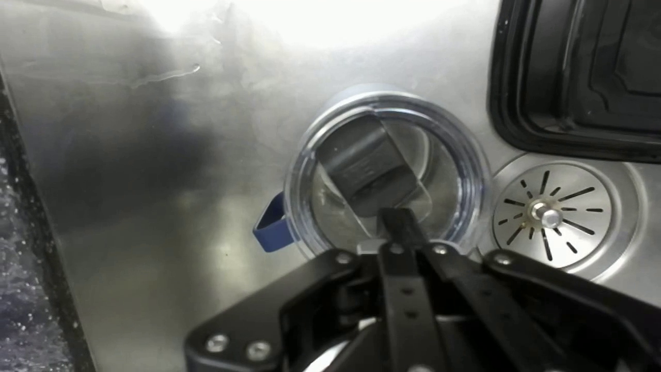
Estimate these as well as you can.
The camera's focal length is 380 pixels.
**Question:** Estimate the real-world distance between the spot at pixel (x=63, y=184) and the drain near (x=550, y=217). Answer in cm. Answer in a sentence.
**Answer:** As the crow flies, the spot at pixel (x=63, y=184) to the drain near (x=550, y=217) is 30.6 centimetres.

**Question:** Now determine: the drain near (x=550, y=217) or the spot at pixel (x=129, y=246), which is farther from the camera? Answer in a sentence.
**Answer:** Between the drain near (x=550, y=217) and the spot at pixel (x=129, y=246), the one lying at greater depth is the drain near (x=550, y=217).

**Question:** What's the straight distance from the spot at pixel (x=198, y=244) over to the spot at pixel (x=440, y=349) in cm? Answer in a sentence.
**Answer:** The estimated distance from the spot at pixel (x=440, y=349) to the spot at pixel (x=198, y=244) is 26.1 centimetres.

